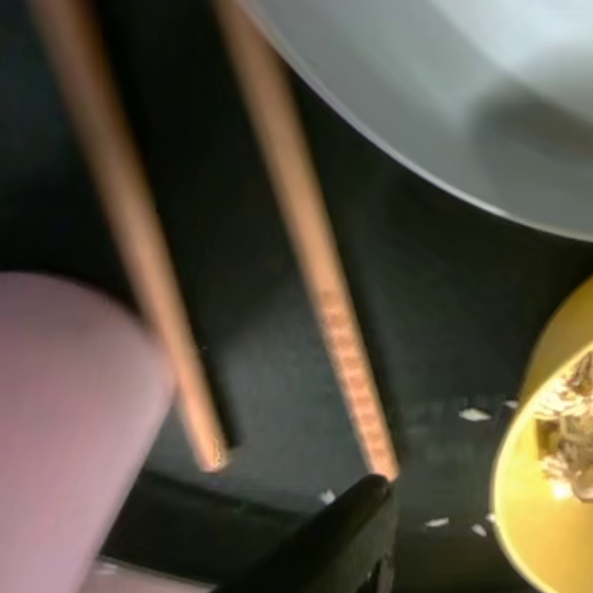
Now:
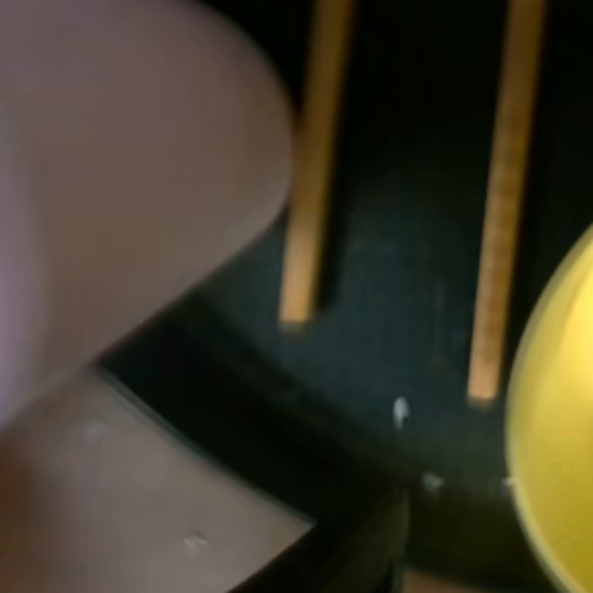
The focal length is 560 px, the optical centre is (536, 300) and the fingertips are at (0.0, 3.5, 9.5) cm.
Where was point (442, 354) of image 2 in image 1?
[343, 451]
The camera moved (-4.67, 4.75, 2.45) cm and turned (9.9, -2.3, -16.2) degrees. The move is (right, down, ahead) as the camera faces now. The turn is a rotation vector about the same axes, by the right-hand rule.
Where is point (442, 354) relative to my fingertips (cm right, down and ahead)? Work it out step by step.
Match in image 1: (343, 451)
Lens distortion: small
Corrected for the turn = (343, 451) rotated by (-9.9, 2.3, 16.2) degrees = (308, 495)
Disparity in y = 495 - 354 = 141 px
Pixels from centre = 495 - 300 = 195 px
Depth = (focal length · move down - pixels from centre · move ahead) / disparity = (560 · 4.75 - 195 · 2.45) / 141 = (2660 - 477.75) / 141 = 2182.25 / 141 = 15.5 cm
Right of the camera = (x - centre x) · depth / focal length = (442 - 536) · 15.5 / 560 = -2.6 cm
Down from the camera = (y - centre y) · depth / focal length = (354 - 300) · 15.5 / 560 = 1.5 cm
From the fingertips = (right, down, depth) - fingertips = (-2.6, 1.5, 15.5) - (0.0, 3.5, 9.5) = (-2.6, -2.0, 6.0) cm
Is that point where the fingertips would close? no
